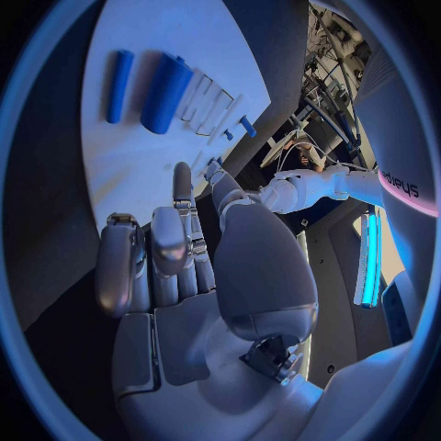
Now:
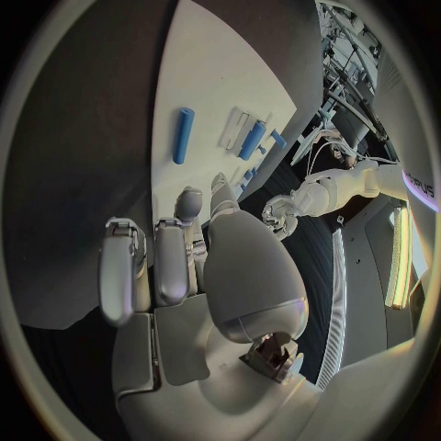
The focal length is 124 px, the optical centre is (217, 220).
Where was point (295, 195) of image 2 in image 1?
[262, 191]
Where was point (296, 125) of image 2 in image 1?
[268, 123]
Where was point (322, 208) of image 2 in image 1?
[290, 205]
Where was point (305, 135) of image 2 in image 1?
[276, 140]
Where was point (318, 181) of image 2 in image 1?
[287, 178]
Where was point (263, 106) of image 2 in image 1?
[232, 80]
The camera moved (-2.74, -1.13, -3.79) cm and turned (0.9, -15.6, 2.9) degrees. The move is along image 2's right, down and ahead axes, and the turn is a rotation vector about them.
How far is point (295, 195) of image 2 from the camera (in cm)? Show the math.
In image 1: (262, 191)
Lens distortion: too large to triangulate
Depth ~ 34.7 cm
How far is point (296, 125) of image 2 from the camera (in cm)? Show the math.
In image 1: (268, 123)
Lens distortion: too large to triangulate
Depth ~ 37.5 cm
